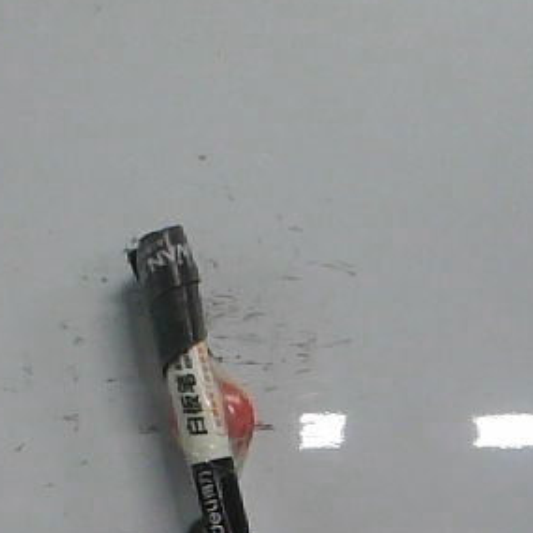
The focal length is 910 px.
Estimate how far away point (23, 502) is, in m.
0.32
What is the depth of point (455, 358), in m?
0.32
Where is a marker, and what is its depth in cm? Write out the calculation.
Location: (159, 259)
Opposite edges: (169, 393), (221, 379)
Span in the image = √((221 − 169)² + (393 − 379)²) = 54 px
Physical span ≈ 1.8 cm
Depth = focal length × physical span ÷ span in the image = 910 × 1.8 ÷ 54 = 30.3 cm
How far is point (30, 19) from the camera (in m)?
0.33
